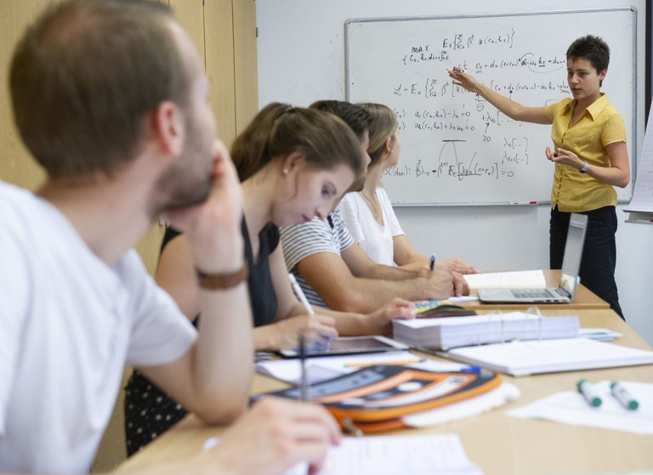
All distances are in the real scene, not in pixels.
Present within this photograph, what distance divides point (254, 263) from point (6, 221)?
0.96 meters

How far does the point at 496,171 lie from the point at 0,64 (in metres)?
2.96

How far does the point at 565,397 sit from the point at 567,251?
1419 millimetres

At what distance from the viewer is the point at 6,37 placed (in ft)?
6.56

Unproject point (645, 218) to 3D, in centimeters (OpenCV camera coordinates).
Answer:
(147, -9, 350)

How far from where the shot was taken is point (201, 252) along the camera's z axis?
1.03 metres

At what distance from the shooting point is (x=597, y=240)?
12.5 feet

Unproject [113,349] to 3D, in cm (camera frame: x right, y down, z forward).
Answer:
(-25, 13, 89)

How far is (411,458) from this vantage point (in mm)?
892

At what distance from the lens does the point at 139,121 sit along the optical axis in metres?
0.80

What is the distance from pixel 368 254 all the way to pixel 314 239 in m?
0.76

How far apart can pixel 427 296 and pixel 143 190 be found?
1.49 m

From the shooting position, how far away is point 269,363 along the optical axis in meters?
1.40

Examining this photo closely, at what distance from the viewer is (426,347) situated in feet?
5.04

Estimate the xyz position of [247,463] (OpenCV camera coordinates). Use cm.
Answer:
(-8, 22, 73)

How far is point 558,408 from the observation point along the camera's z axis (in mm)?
1122

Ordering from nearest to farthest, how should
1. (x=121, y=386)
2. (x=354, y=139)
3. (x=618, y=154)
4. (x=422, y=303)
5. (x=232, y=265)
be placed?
1. (x=232, y=265)
2. (x=354, y=139)
3. (x=422, y=303)
4. (x=121, y=386)
5. (x=618, y=154)

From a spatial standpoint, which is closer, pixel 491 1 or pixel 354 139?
pixel 354 139

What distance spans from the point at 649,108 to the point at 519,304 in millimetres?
2525

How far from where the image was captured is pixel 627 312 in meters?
4.34

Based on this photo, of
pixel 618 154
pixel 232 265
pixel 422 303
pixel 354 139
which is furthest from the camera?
pixel 618 154

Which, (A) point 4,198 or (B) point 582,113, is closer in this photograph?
(A) point 4,198
